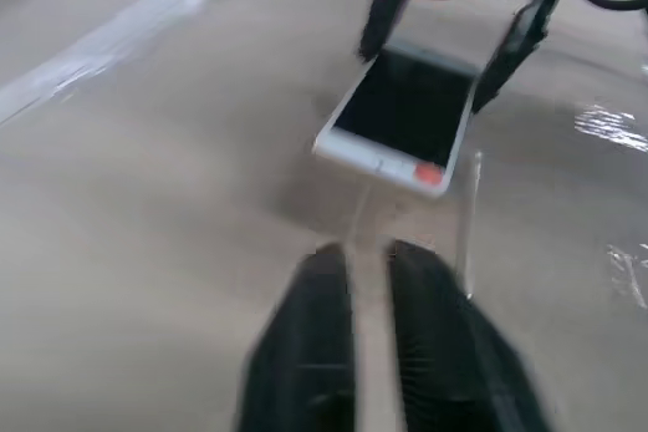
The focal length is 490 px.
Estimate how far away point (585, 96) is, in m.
0.341
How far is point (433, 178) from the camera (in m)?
0.204
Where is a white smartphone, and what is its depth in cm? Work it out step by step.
Position in the image: (397, 127)
Endpoints: (347, 96), (463, 134)
Size in the image = √((463 − 347)² + (134 − 96)²) = 122 px
Real size ≈ 5.7 cm
Distance = focal length × real size / size in the image = 490 × 5.7 / 122 = 22.9 cm
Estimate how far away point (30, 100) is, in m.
0.244
